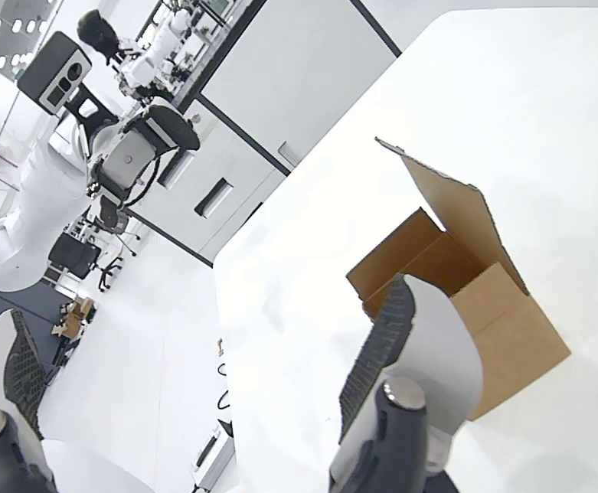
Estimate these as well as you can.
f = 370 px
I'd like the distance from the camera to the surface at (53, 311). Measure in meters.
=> roughly 4.153 m
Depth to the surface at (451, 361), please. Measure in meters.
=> roughly 0.086 m
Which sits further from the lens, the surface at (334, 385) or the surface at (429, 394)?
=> the surface at (334, 385)
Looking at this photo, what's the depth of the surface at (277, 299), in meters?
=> roughly 0.542 m
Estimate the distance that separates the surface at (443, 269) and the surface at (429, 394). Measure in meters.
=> roughly 0.226 m
